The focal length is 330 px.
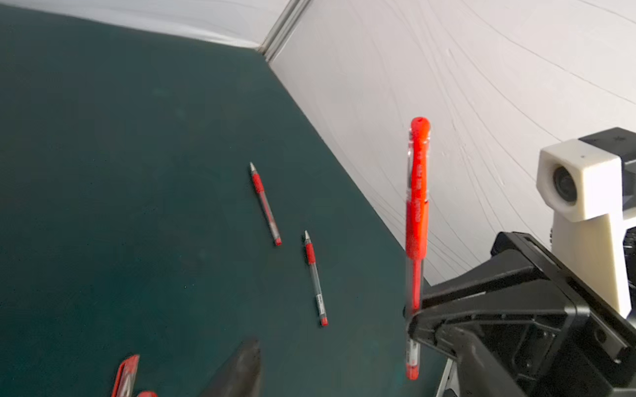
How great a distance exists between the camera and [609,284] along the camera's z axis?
6.49 inches

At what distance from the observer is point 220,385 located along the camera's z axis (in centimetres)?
8.2

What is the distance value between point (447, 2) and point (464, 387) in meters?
0.646

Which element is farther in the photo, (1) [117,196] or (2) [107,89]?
(2) [107,89]

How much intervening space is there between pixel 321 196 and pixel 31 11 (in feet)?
1.478

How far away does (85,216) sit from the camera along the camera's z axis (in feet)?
1.154

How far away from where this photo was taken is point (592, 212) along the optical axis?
151mm

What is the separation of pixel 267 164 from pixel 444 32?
39.9cm

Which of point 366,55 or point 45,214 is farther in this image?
point 366,55

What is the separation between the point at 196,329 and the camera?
0.355 m

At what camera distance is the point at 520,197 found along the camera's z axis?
56.2 centimetres

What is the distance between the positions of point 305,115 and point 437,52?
0.983 ft

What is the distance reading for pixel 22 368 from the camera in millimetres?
273

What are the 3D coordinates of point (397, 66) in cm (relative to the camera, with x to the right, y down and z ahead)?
(16.4, -25.5, 64.6)

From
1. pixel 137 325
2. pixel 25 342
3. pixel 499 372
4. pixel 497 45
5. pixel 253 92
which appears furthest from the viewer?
pixel 253 92

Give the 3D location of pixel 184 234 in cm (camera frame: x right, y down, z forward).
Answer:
(-14.8, 3.5, 40.3)

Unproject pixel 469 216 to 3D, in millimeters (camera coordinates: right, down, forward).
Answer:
(298, 31, 621)

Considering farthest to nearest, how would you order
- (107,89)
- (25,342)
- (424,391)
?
(424,391) → (107,89) → (25,342)

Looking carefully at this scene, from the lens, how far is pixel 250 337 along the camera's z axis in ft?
1.256

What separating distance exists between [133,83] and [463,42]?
0.541m

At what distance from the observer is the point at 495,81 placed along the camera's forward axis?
1.784ft

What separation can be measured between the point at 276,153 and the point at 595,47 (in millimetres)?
542

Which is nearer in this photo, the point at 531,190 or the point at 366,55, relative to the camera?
the point at 531,190
